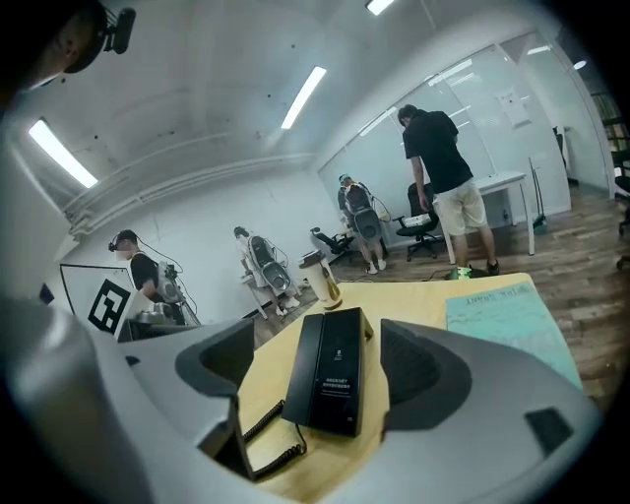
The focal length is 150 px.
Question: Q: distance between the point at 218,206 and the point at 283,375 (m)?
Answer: Just about 3.182 meters.

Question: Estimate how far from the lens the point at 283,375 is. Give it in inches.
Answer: 10.8 inches from the camera.

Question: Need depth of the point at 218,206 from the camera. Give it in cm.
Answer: Around 260.9 centimeters.

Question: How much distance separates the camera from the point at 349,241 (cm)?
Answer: About 344.5 centimeters from the camera.

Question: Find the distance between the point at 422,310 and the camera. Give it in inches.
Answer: About 10.8 inches from the camera.

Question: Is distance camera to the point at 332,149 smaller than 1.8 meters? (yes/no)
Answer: No.

